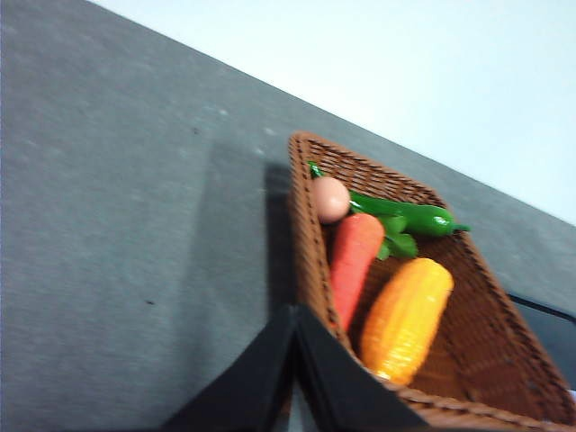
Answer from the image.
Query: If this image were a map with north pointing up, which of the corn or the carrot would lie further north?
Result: The carrot.
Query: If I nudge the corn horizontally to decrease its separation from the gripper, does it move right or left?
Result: Left.
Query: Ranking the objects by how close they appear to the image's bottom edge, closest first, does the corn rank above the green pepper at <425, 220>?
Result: Yes.
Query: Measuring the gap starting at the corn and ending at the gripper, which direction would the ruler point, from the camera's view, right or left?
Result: Left.
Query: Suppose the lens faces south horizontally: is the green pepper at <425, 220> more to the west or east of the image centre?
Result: West.
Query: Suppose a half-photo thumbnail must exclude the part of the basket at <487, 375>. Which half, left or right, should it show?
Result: Left.
